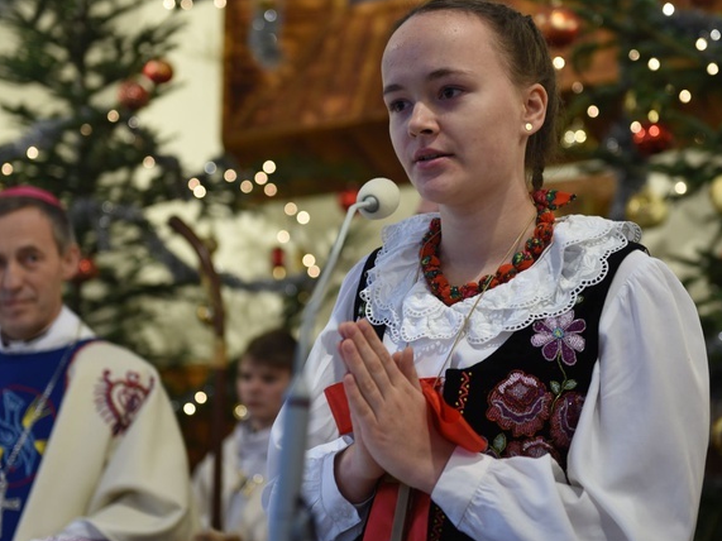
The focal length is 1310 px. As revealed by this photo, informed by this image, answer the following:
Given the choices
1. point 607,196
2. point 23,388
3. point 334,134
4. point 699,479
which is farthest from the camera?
point 334,134

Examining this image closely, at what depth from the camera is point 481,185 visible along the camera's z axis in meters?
2.11

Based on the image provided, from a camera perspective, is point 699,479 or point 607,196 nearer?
point 699,479

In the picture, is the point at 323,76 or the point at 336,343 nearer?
the point at 336,343

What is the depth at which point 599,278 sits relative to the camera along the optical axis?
202cm

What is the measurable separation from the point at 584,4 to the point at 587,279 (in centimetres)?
306

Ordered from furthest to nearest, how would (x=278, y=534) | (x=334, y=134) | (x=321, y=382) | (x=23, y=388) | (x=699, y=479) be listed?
(x=334, y=134)
(x=23, y=388)
(x=321, y=382)
(x=699, y=479)
(x=278, y=534)

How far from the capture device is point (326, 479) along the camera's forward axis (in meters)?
2.08

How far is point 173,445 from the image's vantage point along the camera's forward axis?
394 centimetres

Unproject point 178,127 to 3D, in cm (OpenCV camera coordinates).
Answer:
(-109, -86, 783)

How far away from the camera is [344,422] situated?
2.06 meters

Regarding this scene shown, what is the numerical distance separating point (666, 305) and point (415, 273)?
0.49 m

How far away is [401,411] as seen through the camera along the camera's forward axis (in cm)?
192

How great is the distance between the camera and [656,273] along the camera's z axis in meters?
1.99

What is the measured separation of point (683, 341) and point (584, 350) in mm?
148

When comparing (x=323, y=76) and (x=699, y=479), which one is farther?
(x=323, y=76)

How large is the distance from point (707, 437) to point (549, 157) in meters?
0.65

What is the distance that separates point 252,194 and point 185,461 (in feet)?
8.86

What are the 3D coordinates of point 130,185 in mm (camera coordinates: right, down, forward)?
(-1138, -422, 6489)

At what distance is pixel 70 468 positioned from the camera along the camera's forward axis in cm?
382

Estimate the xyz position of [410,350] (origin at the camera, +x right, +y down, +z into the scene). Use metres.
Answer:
(0.07, 0.12, 1.95)

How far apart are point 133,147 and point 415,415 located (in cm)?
463

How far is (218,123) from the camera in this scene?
7.66 metres
